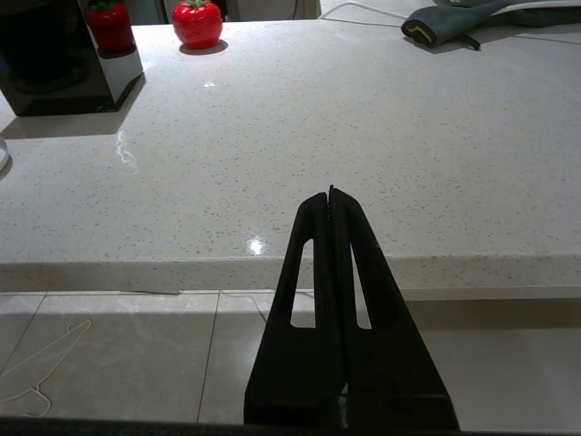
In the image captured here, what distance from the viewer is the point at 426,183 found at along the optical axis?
0.334 metres

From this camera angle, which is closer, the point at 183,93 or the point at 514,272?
the point at 514,272

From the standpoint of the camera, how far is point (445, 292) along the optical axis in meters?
0.303

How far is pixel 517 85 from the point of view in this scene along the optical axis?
0.445 meters

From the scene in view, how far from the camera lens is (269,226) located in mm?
306

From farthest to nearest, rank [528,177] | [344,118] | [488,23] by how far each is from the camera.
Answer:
[488,23] > [344,118] > [528,177]

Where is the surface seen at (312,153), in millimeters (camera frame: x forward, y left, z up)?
(374, -22, 62)

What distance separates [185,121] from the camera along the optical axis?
0.435m

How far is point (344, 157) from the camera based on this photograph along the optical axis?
0.368 metres

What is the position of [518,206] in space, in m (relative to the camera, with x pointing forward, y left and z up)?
(0.311, -0.185, 0.010)

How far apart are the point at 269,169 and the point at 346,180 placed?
7.2 cm

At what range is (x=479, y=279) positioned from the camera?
292mm

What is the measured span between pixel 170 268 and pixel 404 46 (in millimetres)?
448

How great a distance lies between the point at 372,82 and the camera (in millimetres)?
472

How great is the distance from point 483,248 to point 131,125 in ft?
1.236

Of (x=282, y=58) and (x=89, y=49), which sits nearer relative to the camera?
(x=89, y=49)

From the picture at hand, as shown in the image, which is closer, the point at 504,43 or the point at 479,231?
the point at 479,231

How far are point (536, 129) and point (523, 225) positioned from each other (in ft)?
0.468

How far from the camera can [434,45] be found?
53.2 centimetres

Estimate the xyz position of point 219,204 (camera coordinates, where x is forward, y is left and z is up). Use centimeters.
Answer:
(32.9, 5.9, 1.1)

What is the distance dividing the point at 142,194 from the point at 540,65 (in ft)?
1.605

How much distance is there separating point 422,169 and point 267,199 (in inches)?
5.57

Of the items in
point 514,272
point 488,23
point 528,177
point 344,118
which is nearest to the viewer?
point 514,272
